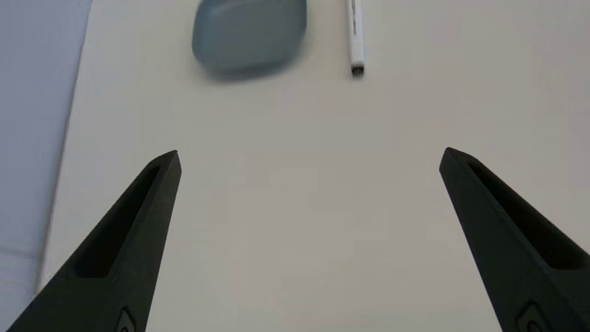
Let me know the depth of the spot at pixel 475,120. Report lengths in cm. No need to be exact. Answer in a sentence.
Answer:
The spot at pixel 475,120 appears at a camera distance of 33 cm.
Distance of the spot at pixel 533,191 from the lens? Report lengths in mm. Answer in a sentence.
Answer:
The camera sees the spot at pixel 533,191 at a depth of 291 mm.
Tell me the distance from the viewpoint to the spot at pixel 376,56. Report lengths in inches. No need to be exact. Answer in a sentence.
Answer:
The z-distance from the camera to the spot at pixel 376,56 is 15 in.
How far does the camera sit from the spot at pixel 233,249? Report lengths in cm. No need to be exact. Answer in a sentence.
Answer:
The spot at pixel 233,249 is at a depth of 32 cm.
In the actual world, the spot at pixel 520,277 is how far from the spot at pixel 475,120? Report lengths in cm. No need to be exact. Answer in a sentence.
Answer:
Between the spot at pixel 520,277 and the spot at pixel 475,120, the distance is 28 cm.
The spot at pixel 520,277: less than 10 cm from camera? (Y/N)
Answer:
Y
